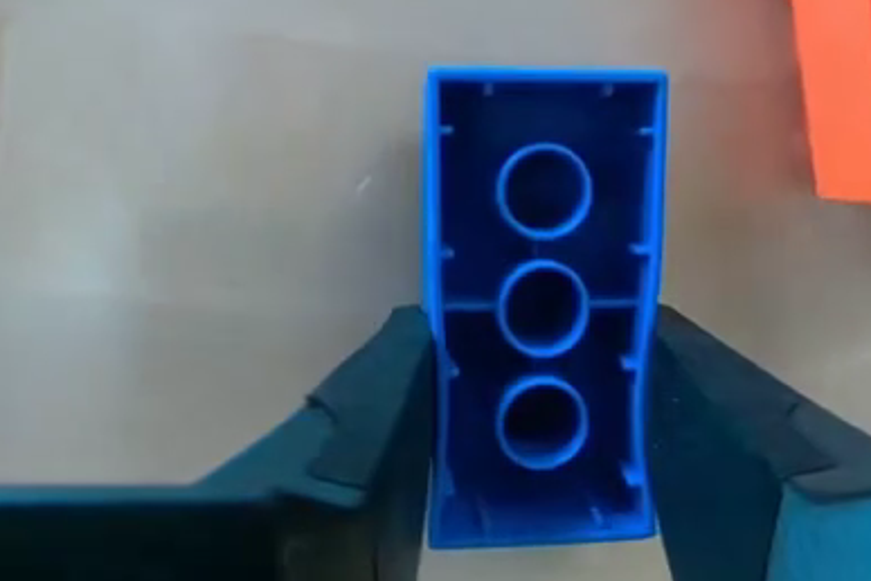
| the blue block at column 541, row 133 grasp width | 3 centimetres |
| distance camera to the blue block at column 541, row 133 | 10 centimetres |
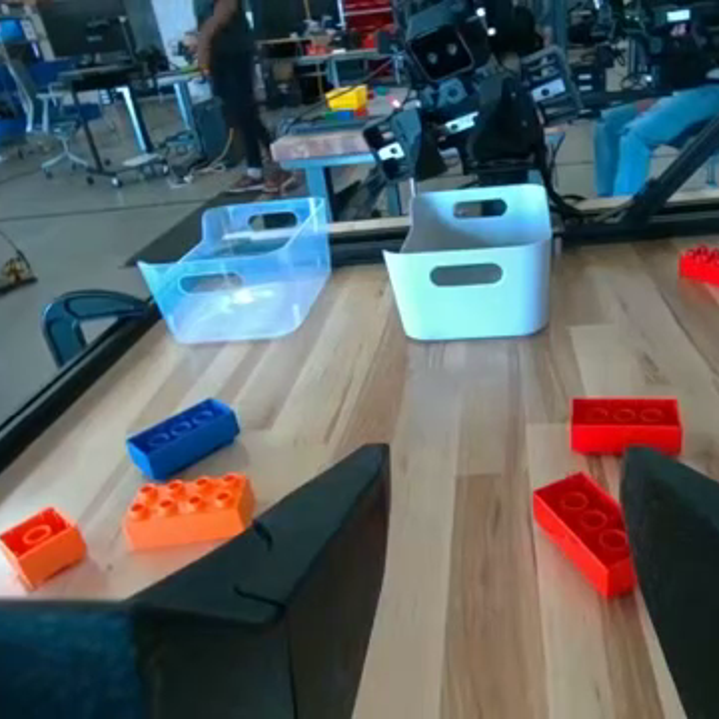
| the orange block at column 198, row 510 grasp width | 3 centimetres |
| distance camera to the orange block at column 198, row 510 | 36 centimetres |
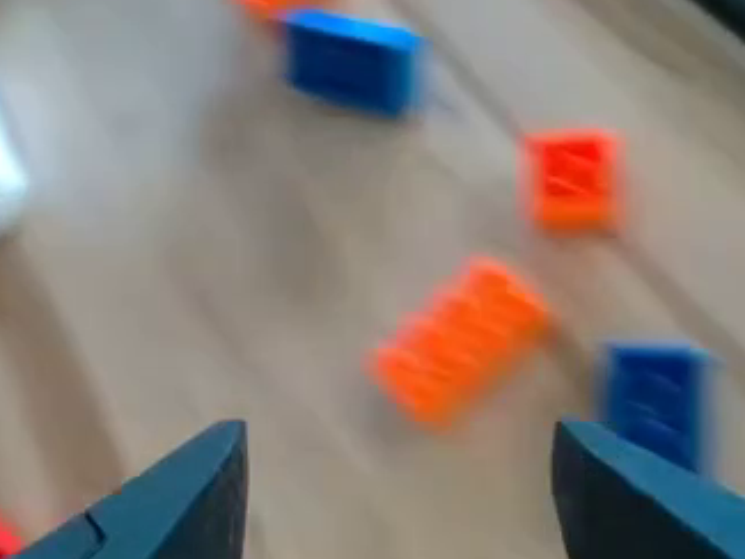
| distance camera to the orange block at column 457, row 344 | 28 centimetres |
